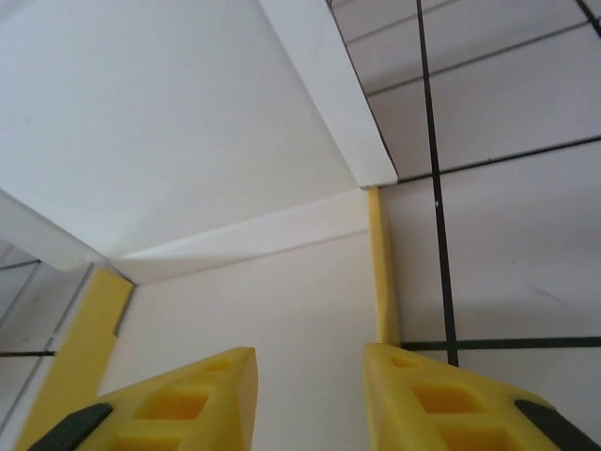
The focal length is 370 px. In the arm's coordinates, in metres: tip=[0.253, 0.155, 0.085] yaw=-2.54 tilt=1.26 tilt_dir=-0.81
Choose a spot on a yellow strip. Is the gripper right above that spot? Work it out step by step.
Yellow strip: pixel (382, 272)
Going straight down, the gripper lands at: (398, 438)
Gap right in the picture ≈ 0.013 m (measured in the arm's xy plane; from this camera angle, the point appears left of the landing spot)
Gap up in the picture ≈ 0.056 m
Picture right, in the arm's axes = (cos(yaw), sin(yaw)) = (cos(-2.54), sin(-2.54)) = (-0.824, -0.566)
Picture up, in the arm's axes = (-sin(yaw), cos(yaw)) = (0.566, -0.824)
Move = gap right · picture right + gap up · picture up = 0.013 · (-0.824, -0.566) + 0.056 · (0.566, -0.824) = (0.021, -0.054) m
Target = tip + move = (0.253, 0.155) + (0.021, -0.054) = (0.274, 0.101) m
Distance to move = √(0.021² + (-0.054)²) = 0.058 m
Lined up (within 0.02 m)? 0.058 ≥ 0.02, so no
